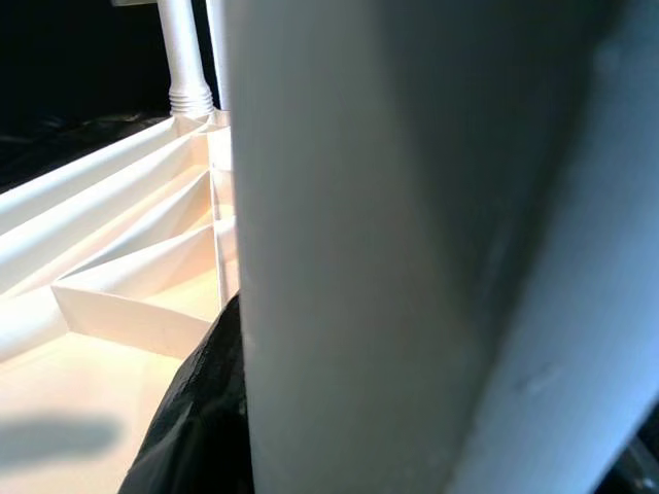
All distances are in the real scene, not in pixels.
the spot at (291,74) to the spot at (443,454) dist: 0.06 m.
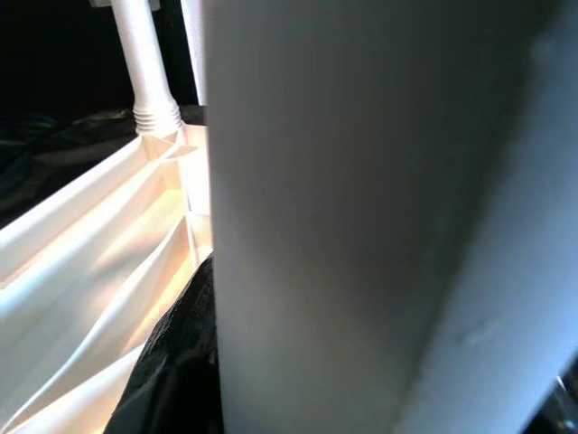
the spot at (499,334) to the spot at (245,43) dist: 0.06 m.
